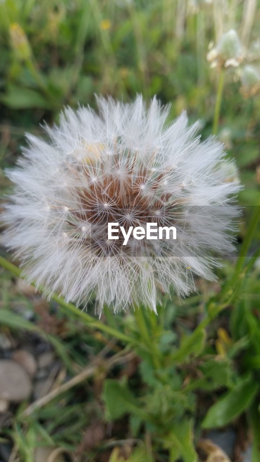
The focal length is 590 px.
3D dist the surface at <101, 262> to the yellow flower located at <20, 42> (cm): 14.4
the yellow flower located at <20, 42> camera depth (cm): 26.8
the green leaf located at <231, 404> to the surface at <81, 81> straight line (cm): 17.9
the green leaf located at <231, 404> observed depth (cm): 21.2
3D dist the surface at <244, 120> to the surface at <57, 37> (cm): 10.9
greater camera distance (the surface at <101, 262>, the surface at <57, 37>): surface at <57, 37>
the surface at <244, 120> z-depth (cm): 28.9
